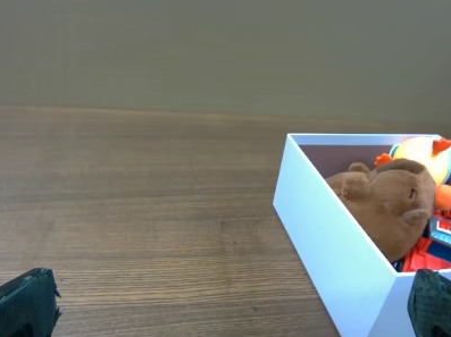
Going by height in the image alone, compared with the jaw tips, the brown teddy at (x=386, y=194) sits higher.
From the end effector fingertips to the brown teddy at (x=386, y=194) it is 24cm.
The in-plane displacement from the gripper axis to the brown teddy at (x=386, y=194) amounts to 13cm to the right and 9cm down.
